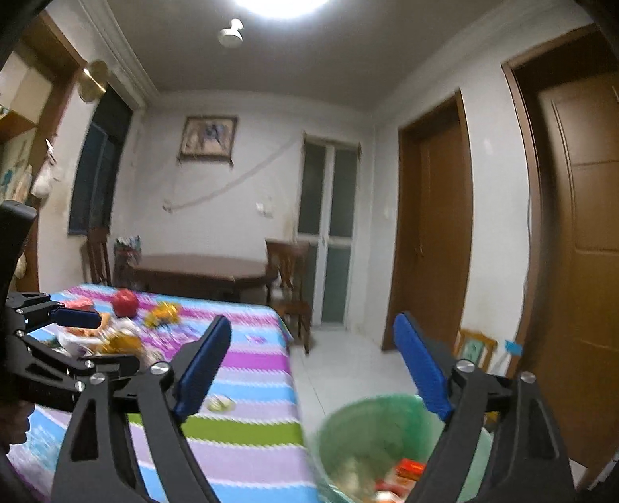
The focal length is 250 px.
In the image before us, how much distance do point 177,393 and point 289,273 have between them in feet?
7.23

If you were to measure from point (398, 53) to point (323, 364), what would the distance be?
99.87 inches

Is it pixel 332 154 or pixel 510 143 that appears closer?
pixel 510 143

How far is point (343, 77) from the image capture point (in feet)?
6.07

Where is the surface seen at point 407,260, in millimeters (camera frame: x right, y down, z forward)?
(837, 73, 1971)

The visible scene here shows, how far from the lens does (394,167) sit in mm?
2087

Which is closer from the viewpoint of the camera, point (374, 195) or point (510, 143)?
point (510, 143)

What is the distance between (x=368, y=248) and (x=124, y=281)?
2491mm

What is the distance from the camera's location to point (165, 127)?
2.08 m

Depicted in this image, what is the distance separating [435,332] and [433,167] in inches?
52.54

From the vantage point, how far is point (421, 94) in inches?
63.86

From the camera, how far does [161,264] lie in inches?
52.48

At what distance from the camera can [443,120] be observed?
1547 millimetres

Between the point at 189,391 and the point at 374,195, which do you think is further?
the point at 374,195

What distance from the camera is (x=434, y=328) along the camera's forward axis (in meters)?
1.63

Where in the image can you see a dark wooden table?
(200, 270)

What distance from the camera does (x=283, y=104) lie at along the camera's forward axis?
2.31m

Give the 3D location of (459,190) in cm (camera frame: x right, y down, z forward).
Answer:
(106.3, -43.5, 146.6)
